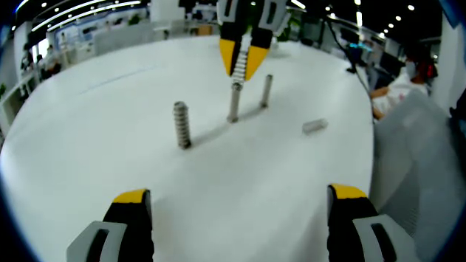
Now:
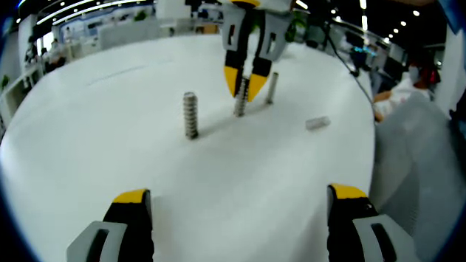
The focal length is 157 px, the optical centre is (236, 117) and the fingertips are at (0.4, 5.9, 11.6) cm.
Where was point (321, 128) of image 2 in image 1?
[319, 130]
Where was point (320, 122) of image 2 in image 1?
[317, 124]
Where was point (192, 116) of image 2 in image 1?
[183, 126]
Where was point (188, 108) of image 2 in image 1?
[179, 118]
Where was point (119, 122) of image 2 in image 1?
[113, 131]
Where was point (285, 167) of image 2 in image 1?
[282, 174]
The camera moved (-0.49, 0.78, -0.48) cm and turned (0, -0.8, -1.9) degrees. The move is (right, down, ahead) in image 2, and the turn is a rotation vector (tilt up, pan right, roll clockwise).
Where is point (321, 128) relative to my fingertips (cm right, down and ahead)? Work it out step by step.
Same point in image 1: (319, 130)
Lens distortion: too large to triangulate
Depth by eye ≈ 23.9 cm
Right of the camera ≈ 14.5 cm
Down from the camera ≈ 1.9 cm
From the fingertips = (right, down, depth) − fingertips = (14.5, 1.9, 23.9) − (0.4, 5.9, 11.6) = (14.1, -4.0, 12.3) cm
Between the fingers? no
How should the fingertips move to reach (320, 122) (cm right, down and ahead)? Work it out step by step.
Same point in image 1: (317, 124)
Lens distortion: small
Corrected for the turn = (317, 124) rotated by (0, 0.8, 1.9) degrees = (320, 127)
Disparity in y = 127 − 122 = 5 px, too small to triangulate
Depth by eye ≈ 23.5 cm
Right of the camera ≈ 13.9 cm
Down from the camera ≈ 0.8 cm
From the fingertips = (right, down, depth) − fingertips = (13.9, 0.8, 23.5) − (0.4, 5.9, 11.6) = (13.5, -5.1, 11.9) cm
Between the fingers? no
